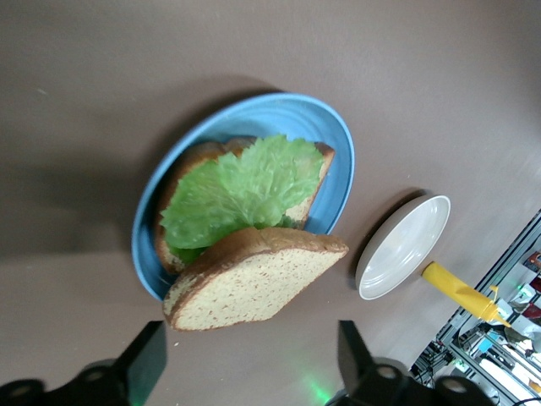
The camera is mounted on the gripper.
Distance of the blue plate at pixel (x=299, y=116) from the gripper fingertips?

15.8 centimetres

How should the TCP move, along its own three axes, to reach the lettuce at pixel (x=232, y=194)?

Left 1.5 centimetres, then up 6.6 centimetres, then forward 4.5 centimetres

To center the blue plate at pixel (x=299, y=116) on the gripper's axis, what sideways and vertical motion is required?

Right 3.0 centimetres, then up 12.3 centimetres

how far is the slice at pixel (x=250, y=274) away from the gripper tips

6.2 centimetres

